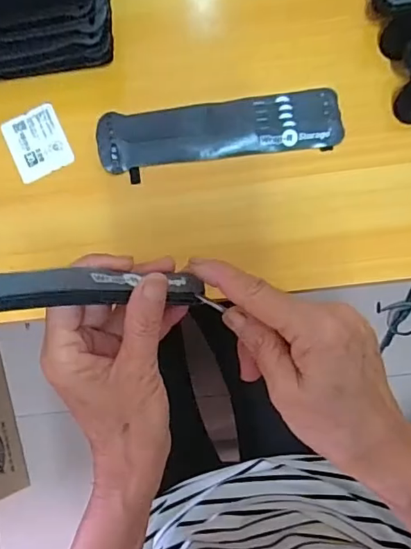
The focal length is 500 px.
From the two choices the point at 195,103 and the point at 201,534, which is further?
the point at 195,103

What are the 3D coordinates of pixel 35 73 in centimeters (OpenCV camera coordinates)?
(-15.0, -17.1, 46.7)

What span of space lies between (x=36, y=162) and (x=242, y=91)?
0.609 feet

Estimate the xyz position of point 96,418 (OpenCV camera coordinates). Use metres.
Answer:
(-0.056, 0.074, 0.246)

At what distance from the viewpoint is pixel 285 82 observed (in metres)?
0.463

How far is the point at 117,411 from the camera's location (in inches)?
9.64

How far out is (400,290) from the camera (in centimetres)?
92.4

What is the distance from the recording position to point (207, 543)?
33.6cm

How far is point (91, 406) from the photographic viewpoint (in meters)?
0.246

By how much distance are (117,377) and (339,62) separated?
1.136 feet

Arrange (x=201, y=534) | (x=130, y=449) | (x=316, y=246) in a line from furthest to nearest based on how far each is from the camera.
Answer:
1. (x=316, y=246)
2. (x=201, y=534)
3. (x=130, y=449)

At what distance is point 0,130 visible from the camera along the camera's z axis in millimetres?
458

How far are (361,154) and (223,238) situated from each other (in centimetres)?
12.9

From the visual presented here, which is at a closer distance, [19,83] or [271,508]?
[271,508]

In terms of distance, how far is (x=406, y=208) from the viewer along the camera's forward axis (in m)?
0.431

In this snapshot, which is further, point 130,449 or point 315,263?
point 315,263

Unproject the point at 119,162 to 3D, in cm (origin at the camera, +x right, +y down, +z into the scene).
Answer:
(-7.4, -9.1, 44.7)

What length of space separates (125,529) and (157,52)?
0.384 metres

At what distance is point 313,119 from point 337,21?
8.5cm

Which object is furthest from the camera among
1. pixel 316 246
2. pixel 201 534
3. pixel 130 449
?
pixel 316 246

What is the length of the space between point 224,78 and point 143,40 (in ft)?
0.252

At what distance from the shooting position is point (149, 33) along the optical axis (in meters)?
0.467

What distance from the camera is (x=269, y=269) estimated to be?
433 mm
